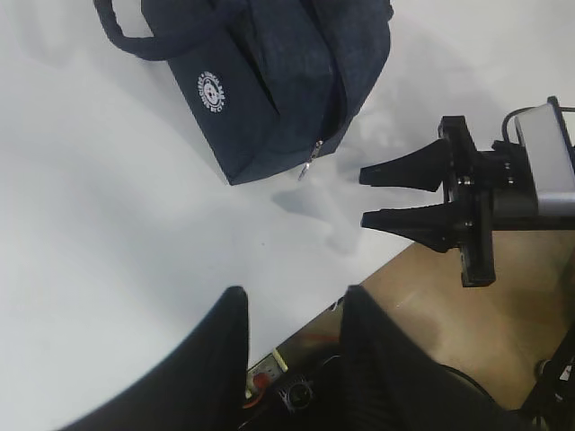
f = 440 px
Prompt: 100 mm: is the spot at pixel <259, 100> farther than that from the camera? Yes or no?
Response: Yes

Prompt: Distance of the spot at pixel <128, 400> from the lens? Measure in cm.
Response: 6.9 cm

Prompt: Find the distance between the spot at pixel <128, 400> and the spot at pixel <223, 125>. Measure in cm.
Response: 32.9 cm

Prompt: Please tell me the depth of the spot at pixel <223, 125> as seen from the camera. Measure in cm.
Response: 38.2 cm

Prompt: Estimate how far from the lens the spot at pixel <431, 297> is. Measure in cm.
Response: 51.2 cm

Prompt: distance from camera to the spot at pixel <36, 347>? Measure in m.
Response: 0.353 m

